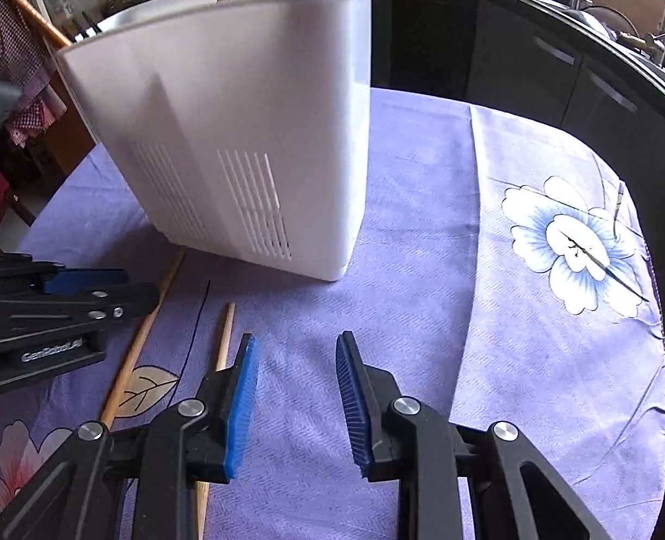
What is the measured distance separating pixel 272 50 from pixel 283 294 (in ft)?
0.462

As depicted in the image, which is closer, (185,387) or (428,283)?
(185,387)

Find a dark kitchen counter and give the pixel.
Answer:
(567, 47)

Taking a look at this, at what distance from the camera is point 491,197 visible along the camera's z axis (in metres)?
0.239

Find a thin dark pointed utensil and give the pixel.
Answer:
(621, 282)

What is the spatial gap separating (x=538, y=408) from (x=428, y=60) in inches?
52.09

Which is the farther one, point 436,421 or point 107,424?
point 107,424

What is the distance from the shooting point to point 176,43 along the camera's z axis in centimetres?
8.3

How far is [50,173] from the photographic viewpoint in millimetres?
1502

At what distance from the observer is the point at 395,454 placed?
6.9cm

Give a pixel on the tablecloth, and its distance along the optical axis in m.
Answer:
(513, 340), 0.177 m

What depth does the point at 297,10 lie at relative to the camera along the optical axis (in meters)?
0.071

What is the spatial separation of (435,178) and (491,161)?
0.067 meters

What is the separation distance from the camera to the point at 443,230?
221mm

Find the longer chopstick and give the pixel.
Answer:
(144, 335)

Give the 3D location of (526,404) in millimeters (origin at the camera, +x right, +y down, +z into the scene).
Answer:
(112, 75, 155)

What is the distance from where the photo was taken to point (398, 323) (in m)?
0.186

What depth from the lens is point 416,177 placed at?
252 mm

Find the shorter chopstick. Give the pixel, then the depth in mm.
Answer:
(224, 340), 180 mm

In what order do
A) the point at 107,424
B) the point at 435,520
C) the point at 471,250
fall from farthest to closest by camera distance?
the point at 471,250
the point at 107,424
the point at 435,520

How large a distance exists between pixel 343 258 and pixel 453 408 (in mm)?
101

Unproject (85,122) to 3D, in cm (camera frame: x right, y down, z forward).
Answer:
(-92.3, -56.8, 92.1)
